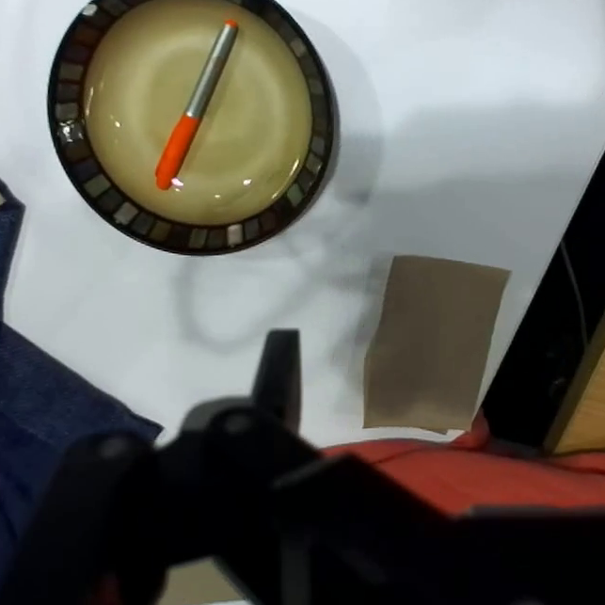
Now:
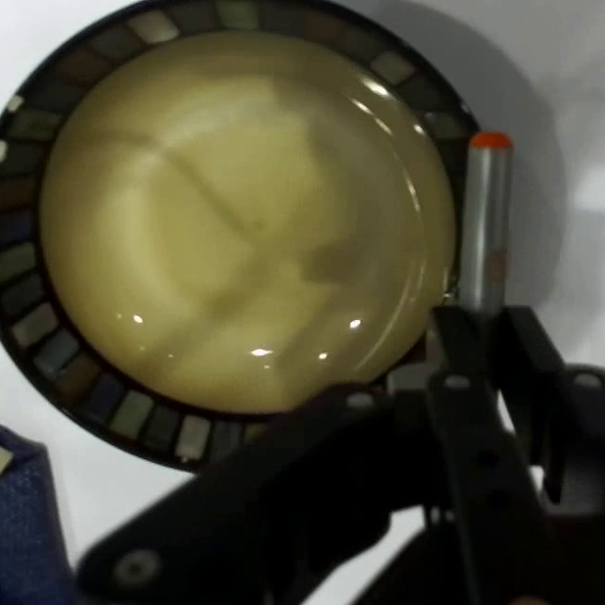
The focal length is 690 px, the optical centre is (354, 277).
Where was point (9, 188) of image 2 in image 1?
[87, 32]
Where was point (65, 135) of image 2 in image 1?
[123, 19]
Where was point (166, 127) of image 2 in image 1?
[177, 37]
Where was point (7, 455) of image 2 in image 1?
[1, 200]
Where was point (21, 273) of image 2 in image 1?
[71, 79]
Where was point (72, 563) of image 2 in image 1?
[7, 292]
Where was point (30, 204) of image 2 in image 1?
[92, 46]
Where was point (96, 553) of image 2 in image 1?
on the gripper
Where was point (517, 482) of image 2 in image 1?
on the gripper
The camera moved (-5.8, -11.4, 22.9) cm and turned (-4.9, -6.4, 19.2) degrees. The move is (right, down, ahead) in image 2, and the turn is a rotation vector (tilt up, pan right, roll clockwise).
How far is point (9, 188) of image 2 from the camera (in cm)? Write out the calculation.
Match in image 1: (87, 32)
Lens distortion: small
With the camera's turn undone = (87, 32) rotated by (4.9, 6.4, -19.2) degrees = (92, 65)
Shift in y = 65 - 188 = -123 px
Pixels from centre = 65 - 277 = -212 px
Depth = (focal length * move down - pixels from centre * move ahead) / shift = (690 * (-11.4) - (-212) * 22.9) / (-123) = (-7866 - (-4854.8)) / (-123) = -3011.2 / (-123) = 24.5 cm
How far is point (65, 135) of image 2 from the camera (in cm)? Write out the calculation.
Match in image 1: (123, 19)
Lens distortion: small
With the camera's turn undone = (123, 19) rotated by (4.9, 6.4, -19.2) degrees = (119, 40)
Shift in y = 40 - 135 = -95 px
Pixels from centre = 40 - 277 = -237 px
Depth = (focal length * move down - pixels from centre * move ahead) / shift = (690 * (-11.4) - (-237) * 22.9) / (-95) = (-7866 - (-5427.3)) / (-95) = -2438.7 / (-95) = 25.7 cm
